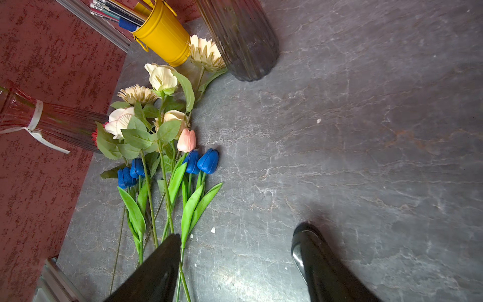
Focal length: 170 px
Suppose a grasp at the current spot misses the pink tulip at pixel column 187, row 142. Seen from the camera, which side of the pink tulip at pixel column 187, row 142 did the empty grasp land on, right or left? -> right
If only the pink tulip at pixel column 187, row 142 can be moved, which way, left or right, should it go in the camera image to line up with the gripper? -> right
